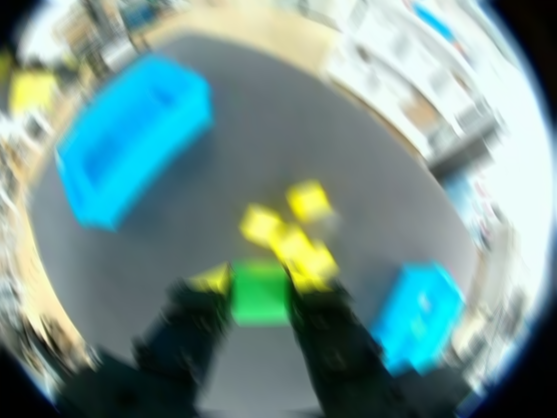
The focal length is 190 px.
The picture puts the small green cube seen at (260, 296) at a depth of 3.8 inches.
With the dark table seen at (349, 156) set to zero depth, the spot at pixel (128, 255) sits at -2.9 inches.
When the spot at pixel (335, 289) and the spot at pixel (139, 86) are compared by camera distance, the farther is the spot at pixel (139, 86).
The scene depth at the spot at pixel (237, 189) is 8.9 inches.
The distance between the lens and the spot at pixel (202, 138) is 9.2 inches.
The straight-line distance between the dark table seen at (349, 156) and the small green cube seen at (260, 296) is 9.4 inches.
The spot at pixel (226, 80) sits 10.3 inches from the camera.
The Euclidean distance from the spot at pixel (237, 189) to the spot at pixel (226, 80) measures 8.2 inches.
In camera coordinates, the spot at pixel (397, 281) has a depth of 9.1 inches.
